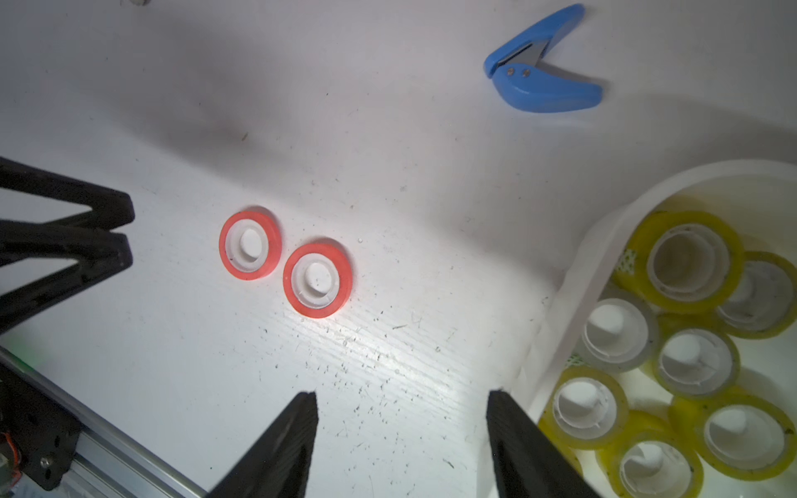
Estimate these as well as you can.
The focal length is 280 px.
Expressed in the hand's own frame, the displacement to the blue cutter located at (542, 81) is three inches to the right, four inches up and five inches forward.
